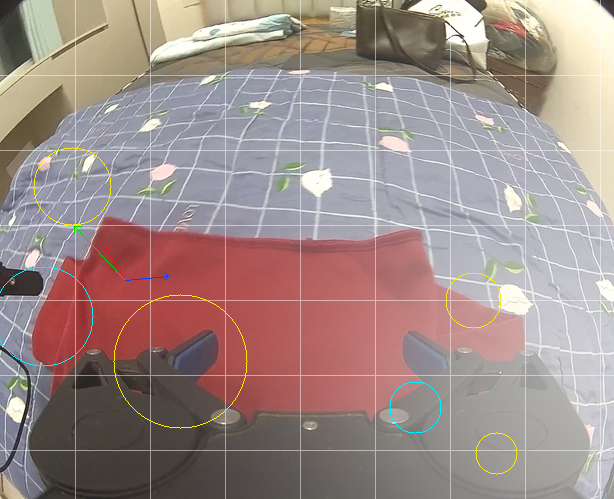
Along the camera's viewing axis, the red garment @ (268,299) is 264 millimetres out.
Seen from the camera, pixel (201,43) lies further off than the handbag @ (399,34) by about 255 millimetres.
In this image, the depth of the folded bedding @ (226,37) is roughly 898 millimetres.
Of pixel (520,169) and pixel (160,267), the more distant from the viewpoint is pixel (520,169).
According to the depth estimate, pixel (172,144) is 442 millimetres from the camera.
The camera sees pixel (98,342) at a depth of 233 millimetres.
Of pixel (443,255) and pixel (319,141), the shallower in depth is pixel (443,255).
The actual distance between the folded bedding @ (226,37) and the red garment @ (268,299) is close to 1232 millimetres.
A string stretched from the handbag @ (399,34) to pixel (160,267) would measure 922 millimetres.
